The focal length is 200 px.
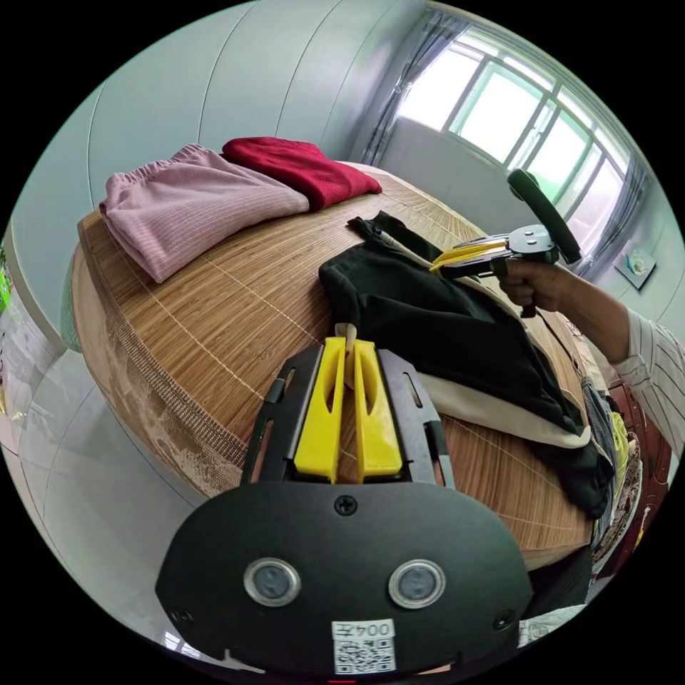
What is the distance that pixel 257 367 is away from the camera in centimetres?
14.8

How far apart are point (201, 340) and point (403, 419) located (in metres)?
0.16

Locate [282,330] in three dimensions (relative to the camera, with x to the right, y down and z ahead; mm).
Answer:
(-57, -16, 174)

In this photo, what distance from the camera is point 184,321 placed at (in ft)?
0.46

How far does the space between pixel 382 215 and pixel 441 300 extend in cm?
25.5

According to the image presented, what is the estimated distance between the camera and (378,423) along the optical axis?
7.6 centimetres

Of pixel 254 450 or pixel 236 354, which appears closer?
pixel 254 450

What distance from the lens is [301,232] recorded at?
0.28 m

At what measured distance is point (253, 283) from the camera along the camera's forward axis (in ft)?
0.63

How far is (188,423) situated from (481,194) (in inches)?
109.22

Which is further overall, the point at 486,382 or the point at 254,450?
the point at 486,382

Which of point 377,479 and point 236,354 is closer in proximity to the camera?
point 377,479

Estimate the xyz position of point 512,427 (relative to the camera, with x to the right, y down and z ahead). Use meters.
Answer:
(0.197, 0.093, 0.178)

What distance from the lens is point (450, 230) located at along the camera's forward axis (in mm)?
658

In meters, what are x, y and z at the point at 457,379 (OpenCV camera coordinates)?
(0.115, 0.031, 0.188)

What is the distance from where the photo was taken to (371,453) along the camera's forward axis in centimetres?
6.6

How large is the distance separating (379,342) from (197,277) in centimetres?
20.4

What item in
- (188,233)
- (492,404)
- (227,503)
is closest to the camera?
(227,503)

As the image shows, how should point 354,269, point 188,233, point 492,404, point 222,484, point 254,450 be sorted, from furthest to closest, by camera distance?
point 354,269 → point 492,404 → point 188,233 → point 222,484 → point 254,450

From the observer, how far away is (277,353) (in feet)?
0.53

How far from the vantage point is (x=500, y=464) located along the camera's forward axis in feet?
0.55

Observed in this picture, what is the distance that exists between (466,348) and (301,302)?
0.18 meters

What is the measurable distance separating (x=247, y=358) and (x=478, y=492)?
0.825ft
